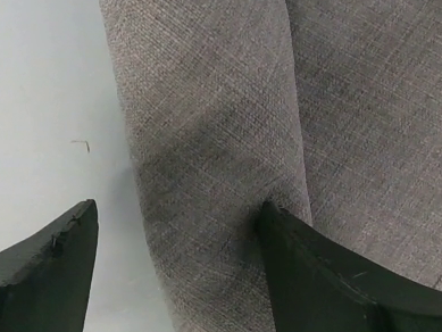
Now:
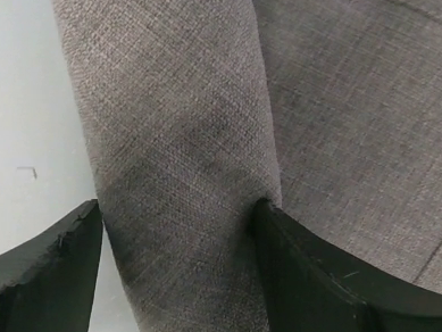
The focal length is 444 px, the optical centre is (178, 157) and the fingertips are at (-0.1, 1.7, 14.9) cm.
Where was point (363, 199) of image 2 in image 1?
[403, 186]
